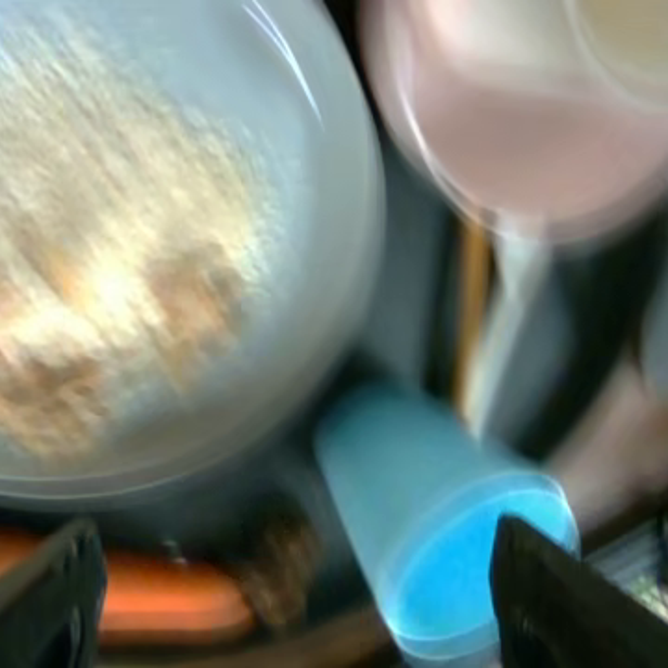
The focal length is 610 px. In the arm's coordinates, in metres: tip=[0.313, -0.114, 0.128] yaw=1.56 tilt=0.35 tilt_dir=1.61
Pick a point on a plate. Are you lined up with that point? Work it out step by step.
Plate: pixel (301, 206)
Going straight down, the gripper lands at: (180, 298)
Gap right in the picture: about 0.048 m
Gap up in the picture: about 0.021 m
Picture right, in the arm's axes = (cos(yaw), sin(yaw)) = (cos(1.56), sin(1.56)) = (0.011, 1.000)
Picture up, in the arm's axes = (-sin(yaw), cos(yaw)) = (-1.000, 0.011)
Move = gap right * picture right + gap up * picture up = 0.048 * (0.011, 1.000) + 0.021 * (-1.000, 0.011) = (-0.020, 0.048) m
Goal = tip + move = (0.313, -0.114) + (-0.020, 0.048) = (0.293, -0.066) m
Length of the move = sqrt((-0.020)^2 + 0.048^2) = 0.052 m
Lined up (within 0.02 m)? 0.052 >= 0.02, so no
